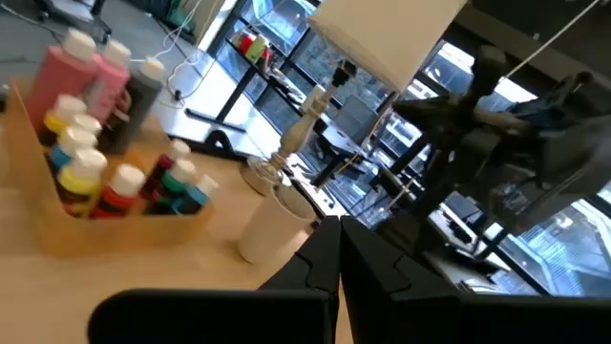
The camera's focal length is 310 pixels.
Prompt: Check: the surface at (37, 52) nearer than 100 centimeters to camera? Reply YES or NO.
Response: NO

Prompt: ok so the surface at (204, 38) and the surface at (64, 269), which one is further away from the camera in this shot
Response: surface at (204, 38)

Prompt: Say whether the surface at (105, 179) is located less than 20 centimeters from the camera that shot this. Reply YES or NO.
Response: NO

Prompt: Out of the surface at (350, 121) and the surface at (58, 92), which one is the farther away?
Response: surface at (350, 121)

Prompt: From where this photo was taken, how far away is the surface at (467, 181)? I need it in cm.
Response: 35.9

